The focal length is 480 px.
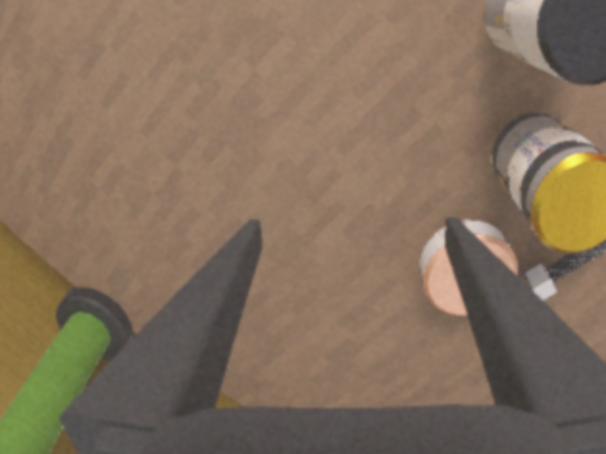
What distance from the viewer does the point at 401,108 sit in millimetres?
366

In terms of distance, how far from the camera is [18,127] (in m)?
0.41

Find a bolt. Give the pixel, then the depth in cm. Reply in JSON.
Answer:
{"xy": [570, 262], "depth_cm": 39.3}

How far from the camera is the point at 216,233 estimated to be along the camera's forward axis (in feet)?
1.43

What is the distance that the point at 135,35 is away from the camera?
1.176 ft

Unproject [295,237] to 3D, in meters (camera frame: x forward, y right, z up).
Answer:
(0.430, -0.007, -0.009)

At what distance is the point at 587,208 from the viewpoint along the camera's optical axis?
0.27 meters

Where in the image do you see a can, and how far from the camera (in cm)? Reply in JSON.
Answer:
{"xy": [560, 181], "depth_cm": 26.8}

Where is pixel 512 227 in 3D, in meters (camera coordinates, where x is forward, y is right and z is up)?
(0.405, 0.188, -0.003)

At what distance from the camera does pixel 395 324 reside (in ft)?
1.53

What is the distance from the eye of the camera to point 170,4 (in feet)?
1.13

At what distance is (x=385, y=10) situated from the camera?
1.089ft
